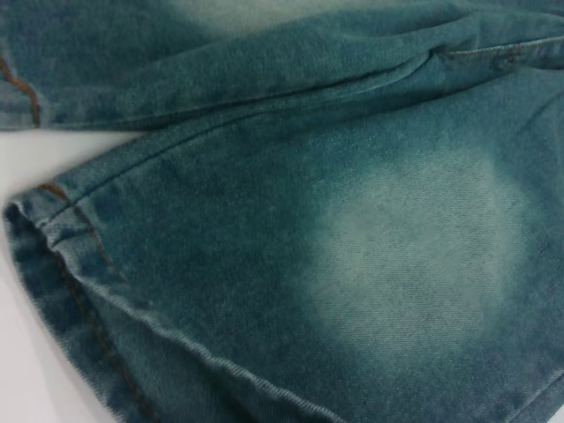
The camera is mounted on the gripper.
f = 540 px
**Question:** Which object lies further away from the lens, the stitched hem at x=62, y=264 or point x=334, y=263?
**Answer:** point x=334, y=263

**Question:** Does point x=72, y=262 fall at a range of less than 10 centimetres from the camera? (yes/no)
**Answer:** no

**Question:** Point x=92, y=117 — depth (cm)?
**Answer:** 19.6 centimetres

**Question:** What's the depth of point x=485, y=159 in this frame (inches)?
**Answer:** 11.8 inches

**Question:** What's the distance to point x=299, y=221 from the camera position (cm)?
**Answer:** 23.2 centimetres

